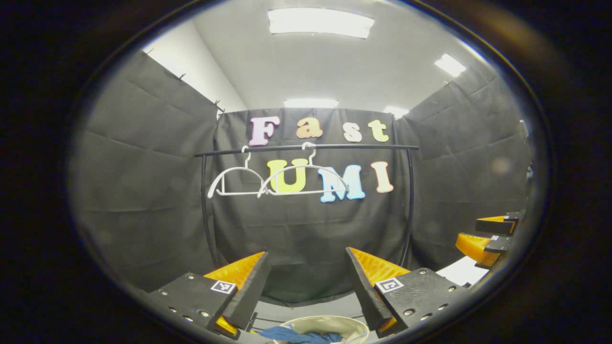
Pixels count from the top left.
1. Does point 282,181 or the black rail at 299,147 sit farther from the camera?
point 282,181
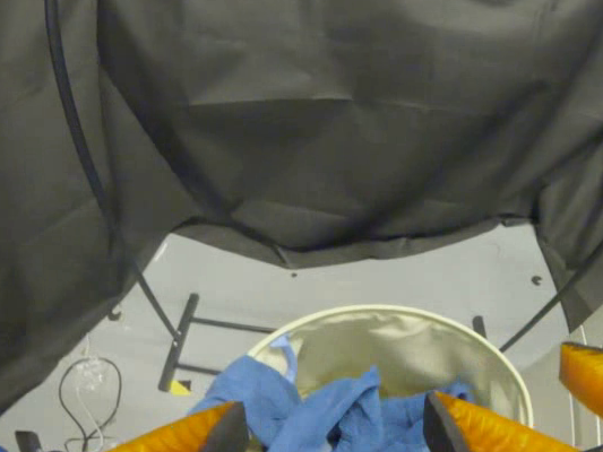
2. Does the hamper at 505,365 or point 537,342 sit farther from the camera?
point 537,342
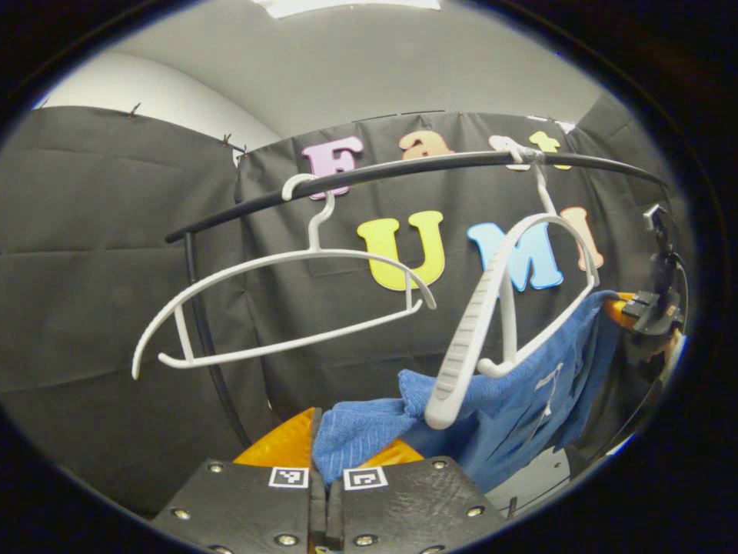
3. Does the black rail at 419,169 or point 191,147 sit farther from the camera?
point 191,147
